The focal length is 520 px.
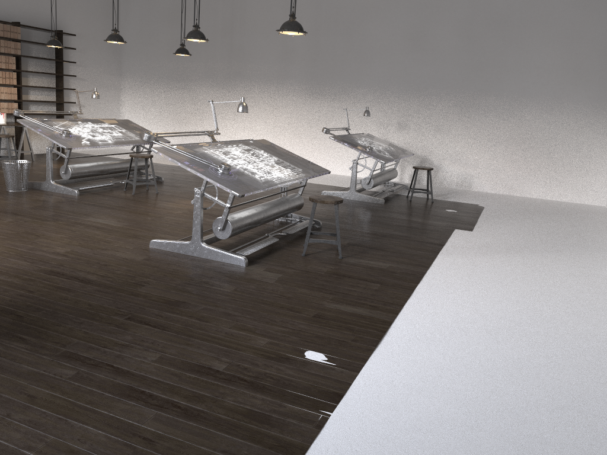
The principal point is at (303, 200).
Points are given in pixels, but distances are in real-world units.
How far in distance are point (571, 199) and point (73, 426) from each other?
8913 millimetres

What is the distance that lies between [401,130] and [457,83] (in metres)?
1.31

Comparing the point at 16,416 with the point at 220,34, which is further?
the point at 220,34

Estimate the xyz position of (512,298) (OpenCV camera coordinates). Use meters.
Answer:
(1.59, 0.75, 4.00)

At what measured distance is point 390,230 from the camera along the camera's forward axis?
599 centimetres

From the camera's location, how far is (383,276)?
432cm

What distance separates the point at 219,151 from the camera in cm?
498

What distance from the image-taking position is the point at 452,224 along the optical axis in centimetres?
657

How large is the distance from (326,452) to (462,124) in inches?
329

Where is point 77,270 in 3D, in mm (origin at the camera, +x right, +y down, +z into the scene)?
(-1707, 532, 3963)

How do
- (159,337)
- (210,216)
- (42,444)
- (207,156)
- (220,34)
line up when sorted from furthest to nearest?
(220,34)
(210,216)
(207,156)
(159,337)
(42,444)

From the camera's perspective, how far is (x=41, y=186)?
6.93m

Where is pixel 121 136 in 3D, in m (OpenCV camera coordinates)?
(-2.66, -0.93, 7.65)

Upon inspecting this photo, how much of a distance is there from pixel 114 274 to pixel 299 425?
2244mm

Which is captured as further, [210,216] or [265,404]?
[210,216]

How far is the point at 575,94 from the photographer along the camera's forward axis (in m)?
8.80

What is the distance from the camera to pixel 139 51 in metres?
12.1

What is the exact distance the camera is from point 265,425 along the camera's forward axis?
2.23m

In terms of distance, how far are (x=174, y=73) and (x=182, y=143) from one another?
5.16ft

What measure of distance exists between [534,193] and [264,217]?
6.18 metres

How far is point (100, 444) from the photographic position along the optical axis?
2.03 metres

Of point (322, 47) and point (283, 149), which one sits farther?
point (322, 47)

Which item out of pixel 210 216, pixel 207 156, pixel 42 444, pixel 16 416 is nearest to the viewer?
pixel 42 444
